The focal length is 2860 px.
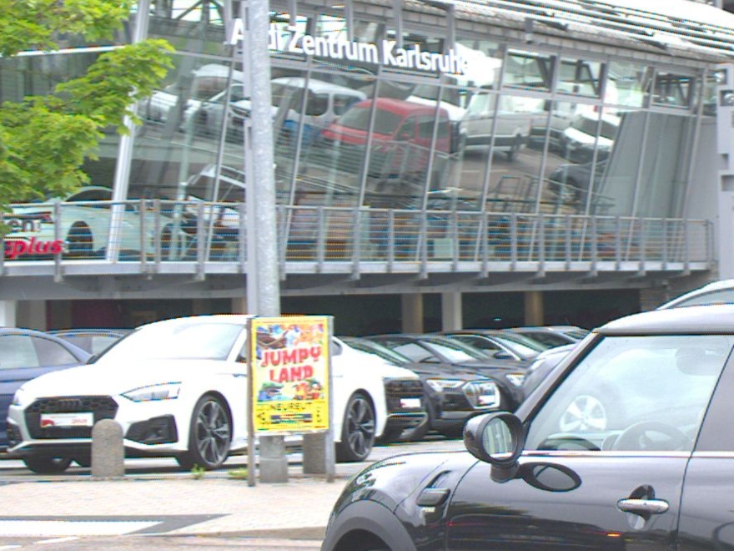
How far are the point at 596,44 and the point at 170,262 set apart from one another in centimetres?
1702

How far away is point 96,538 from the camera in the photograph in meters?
18.4

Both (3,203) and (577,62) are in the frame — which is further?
(577,62)

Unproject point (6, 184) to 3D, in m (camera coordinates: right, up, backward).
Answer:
(-2.81, 0.70, -22.21)

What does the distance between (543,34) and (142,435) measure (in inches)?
1294

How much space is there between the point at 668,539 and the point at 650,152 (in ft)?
187

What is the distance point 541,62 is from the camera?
184 ft

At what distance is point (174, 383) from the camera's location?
24388mm

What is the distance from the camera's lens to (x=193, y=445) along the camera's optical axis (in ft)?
79.4

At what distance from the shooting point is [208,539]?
1818 cm

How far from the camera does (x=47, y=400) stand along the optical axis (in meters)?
25.0

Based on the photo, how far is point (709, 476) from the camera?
8098mm

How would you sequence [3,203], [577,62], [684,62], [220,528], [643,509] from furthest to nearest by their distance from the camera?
[684,62], [577,62], [3,203], [220,528], [643,509]

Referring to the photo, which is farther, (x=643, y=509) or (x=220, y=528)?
(x=220, y=528)

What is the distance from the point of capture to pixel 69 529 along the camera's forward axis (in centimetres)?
1914

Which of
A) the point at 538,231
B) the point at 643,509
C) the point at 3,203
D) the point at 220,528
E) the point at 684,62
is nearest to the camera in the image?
the point at 643,509

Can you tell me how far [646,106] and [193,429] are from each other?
3680cm

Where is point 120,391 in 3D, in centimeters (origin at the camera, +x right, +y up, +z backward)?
(-210, -99, -2435)

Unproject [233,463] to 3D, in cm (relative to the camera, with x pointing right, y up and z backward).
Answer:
(-115, -161, -2449)

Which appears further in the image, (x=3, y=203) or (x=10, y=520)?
(x=3, y=203)

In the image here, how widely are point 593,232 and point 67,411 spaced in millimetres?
31399

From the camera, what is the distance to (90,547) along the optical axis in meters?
17.7

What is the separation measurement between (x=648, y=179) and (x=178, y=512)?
45.6 meters
